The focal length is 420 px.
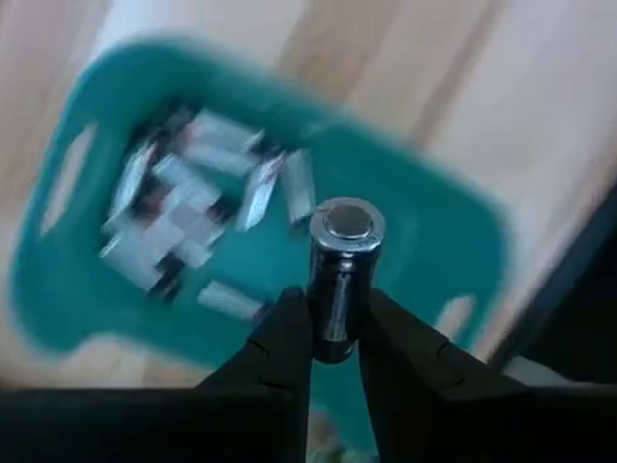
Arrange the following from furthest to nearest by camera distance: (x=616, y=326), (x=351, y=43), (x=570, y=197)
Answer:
(x=616, y=326)
(x=570, y=197)
(x=351, y=43)

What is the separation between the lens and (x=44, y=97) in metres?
0.214

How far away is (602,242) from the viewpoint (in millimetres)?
313

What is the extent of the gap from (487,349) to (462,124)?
0.169m

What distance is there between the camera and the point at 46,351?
0.246m

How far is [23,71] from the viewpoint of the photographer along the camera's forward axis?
0.685ft

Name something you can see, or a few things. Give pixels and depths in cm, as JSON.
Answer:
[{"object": "single silvery battery", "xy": [339, 273], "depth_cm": 7.8}]

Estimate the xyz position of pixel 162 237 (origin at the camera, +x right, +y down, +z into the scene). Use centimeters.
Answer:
(-8.7, 0.3, 24.2)

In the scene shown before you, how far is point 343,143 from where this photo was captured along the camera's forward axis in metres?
0.254

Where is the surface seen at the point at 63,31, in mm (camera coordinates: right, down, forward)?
(-127, -103, 208)

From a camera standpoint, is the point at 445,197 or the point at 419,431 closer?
the point at 419,431

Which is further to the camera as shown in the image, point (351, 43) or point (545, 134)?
point (545, 134)

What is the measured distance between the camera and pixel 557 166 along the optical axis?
0.952 ft

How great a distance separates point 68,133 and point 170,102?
0.189 ft

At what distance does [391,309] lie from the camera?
3.46 inches

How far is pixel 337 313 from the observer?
0.282 feet

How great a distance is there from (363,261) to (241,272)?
19.0 cm

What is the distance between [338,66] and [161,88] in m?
0.101
